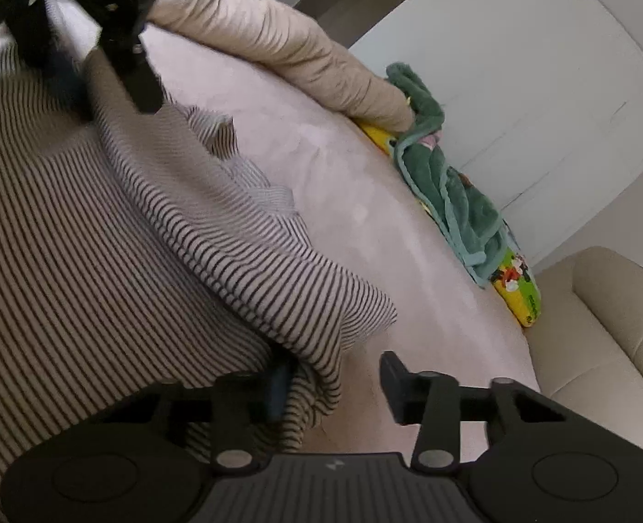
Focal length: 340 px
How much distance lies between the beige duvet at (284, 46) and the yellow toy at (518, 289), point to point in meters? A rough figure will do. ~1.02 m
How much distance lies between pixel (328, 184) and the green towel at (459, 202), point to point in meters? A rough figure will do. ~0.67 m
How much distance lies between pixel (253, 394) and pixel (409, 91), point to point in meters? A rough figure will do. ~1.25 m
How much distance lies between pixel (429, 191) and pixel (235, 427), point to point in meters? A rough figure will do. ~1.01 m
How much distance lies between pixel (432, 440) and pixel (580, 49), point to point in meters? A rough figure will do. ~2.55 m
